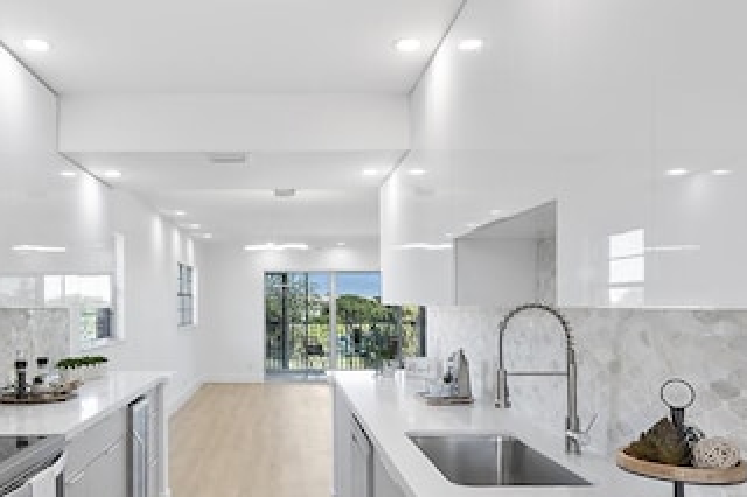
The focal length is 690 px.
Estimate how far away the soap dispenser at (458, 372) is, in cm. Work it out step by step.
Opposite edges: (460, 348), (464, 401)
Physical span ≈ 25.2 cm
Apparent span = √((464 − 460)² + (401 − 348)²) = 53 px
Depth = focal length × physical span ÷ apparent span = 690 × 25.2 ÷ 53 = 328.1 cm
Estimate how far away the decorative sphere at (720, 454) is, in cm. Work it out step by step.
Opposite edges: (692, 453), (741, 453)
Physical span ≈ 8.0 cm
Apparent span = 741 − 692 = 49 px
Depth = focal length × physical span ÷ apparent span = 690 × 8.0 ÷ 49 = 112.7 cm
